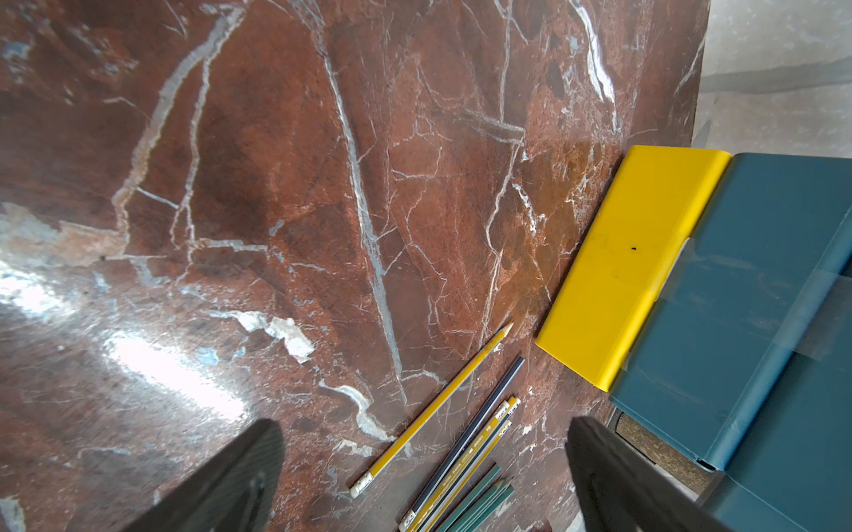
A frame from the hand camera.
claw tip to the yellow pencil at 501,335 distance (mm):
182
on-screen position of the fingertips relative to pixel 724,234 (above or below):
below
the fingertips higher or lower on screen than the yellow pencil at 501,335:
lower
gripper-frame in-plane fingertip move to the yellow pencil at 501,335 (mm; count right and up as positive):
[68, -83]
